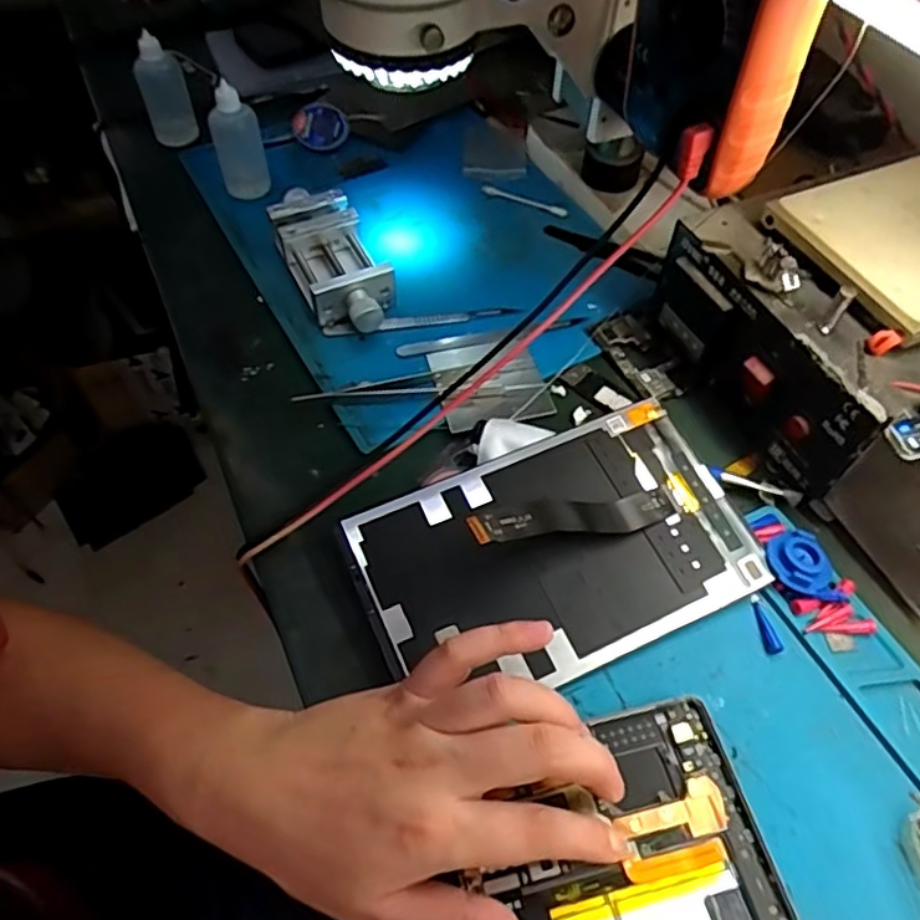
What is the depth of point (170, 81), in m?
0.577
